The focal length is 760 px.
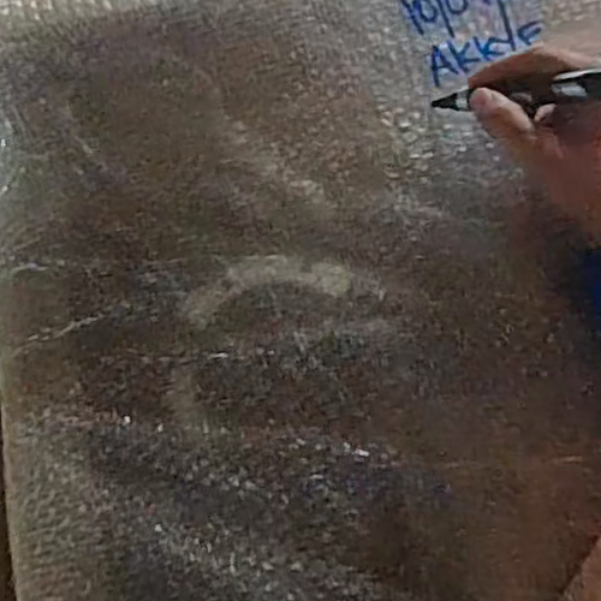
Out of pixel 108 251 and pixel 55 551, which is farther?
pixel 108 251

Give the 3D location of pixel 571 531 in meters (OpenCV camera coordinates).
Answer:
(0.143, 0.123, 0.429)

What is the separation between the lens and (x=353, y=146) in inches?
19.61

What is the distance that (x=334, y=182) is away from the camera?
496 millimetres

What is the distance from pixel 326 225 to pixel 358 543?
0.637ft

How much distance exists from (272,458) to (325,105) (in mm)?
233

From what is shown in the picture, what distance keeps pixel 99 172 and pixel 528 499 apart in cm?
34.7

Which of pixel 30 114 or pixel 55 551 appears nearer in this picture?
pixel 55 551

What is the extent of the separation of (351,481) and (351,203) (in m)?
0.173

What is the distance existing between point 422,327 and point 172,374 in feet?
0.531

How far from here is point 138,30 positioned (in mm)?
511

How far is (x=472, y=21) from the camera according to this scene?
0.527 m

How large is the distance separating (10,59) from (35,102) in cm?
3.4

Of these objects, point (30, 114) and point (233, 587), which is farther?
point (30, 114)

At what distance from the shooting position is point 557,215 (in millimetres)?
461

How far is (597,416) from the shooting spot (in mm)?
441

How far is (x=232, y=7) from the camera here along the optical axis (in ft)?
1.685

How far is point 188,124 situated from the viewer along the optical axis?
518 millimetres

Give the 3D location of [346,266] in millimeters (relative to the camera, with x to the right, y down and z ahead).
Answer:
(27, -23, 487)

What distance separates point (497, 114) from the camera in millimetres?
450

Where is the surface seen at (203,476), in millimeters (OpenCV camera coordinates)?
(-61, 107, 466)
